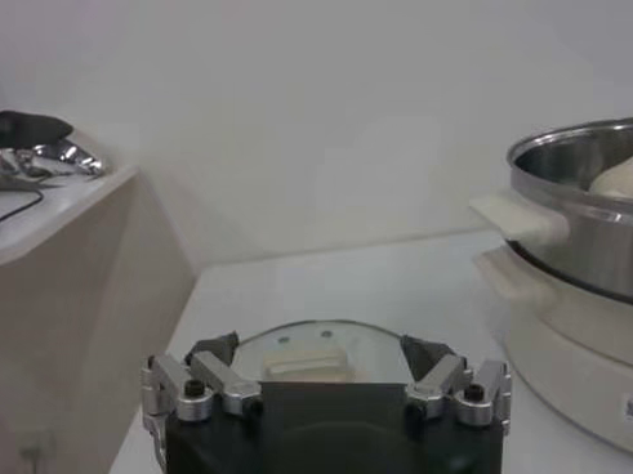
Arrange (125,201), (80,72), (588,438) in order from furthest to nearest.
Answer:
(125,201)
(80,72)
(588,438)

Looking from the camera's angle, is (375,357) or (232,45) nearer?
(375,357)

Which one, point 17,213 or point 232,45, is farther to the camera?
point 232,45

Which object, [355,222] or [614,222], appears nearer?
[614,222]

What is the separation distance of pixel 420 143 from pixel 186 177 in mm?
392

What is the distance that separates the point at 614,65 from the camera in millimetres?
643

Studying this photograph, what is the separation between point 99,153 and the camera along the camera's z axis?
666 millimetres

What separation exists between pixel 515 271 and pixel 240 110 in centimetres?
47.5

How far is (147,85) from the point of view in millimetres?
653

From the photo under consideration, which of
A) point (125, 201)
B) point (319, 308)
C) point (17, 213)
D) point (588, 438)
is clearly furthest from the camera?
point (125, 201)

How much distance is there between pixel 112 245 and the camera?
761mm

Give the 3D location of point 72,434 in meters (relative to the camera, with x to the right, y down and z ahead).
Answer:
(-0.560, 0.454, 0.950)

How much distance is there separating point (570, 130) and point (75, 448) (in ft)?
3.787

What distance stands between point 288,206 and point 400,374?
0.362 m

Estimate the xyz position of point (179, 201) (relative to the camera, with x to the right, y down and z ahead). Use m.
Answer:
(-0.237, -0.061, 0.729)

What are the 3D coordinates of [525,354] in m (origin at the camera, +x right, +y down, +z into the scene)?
(0.201, 0.114, 0.411)

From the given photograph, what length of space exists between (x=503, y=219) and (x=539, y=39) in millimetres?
442

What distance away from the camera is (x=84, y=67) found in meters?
0.643

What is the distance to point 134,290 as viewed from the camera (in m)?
0.798

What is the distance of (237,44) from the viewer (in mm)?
632

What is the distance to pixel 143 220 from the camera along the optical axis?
74.3cm

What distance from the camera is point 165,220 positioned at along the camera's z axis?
74.3 centimetres

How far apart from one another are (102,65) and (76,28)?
0.194 feet
